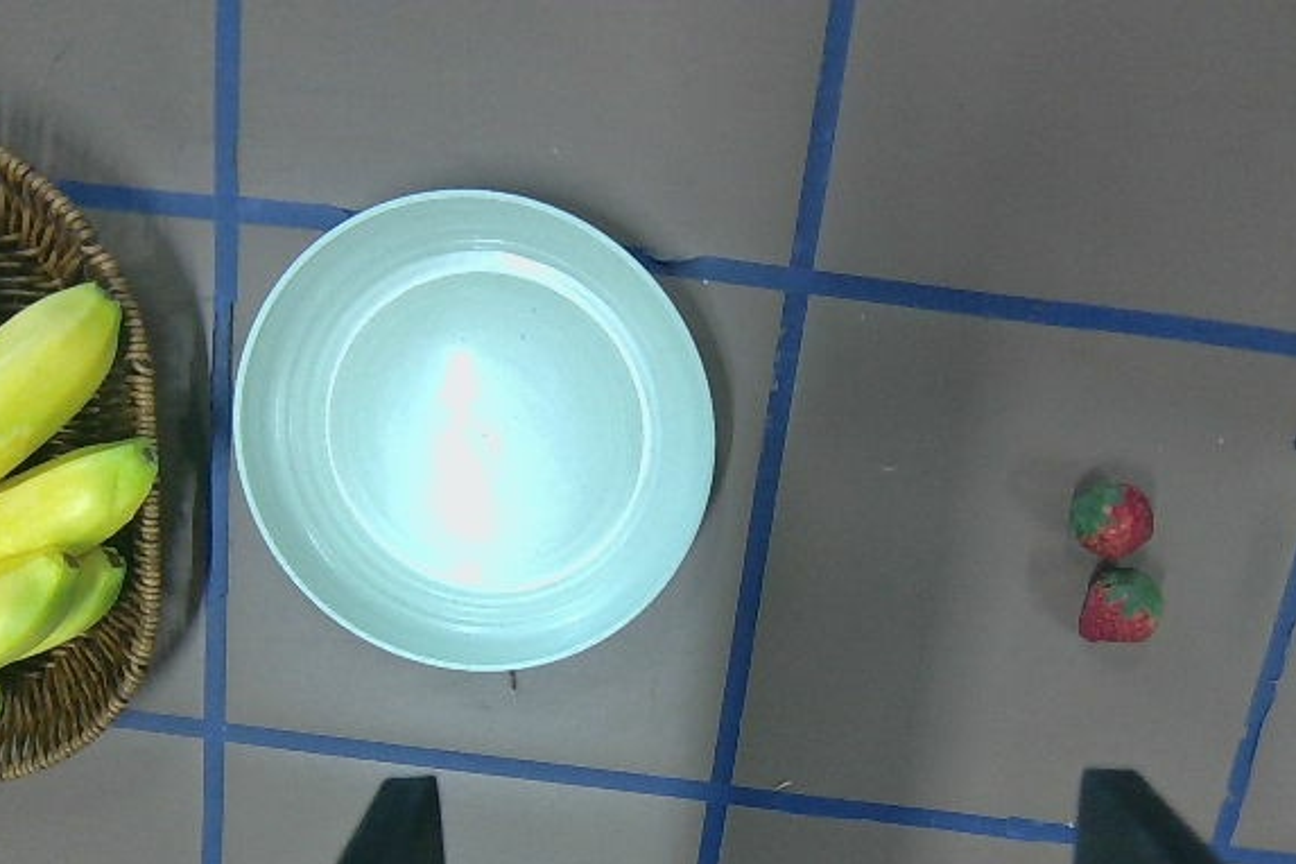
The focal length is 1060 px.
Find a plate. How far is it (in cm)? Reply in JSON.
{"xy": [476, 430], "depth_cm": 44.7}
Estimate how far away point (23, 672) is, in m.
0.470
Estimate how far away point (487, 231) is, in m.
0.418
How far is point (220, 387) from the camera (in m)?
0.451
